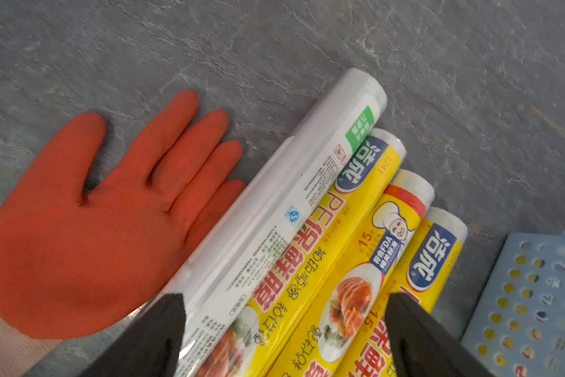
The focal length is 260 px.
> Do you know how far the fingertips are from the basket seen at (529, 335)? In centimeters, please. Answer in a sentence.
I'd put it at 24.7 centimeters.
> Closer to the jaws, the orange glove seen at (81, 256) or is it the plastic wrap roll seen at (233, 259)? Tell me briefly.
The nearer one: the plastic wrap roll.
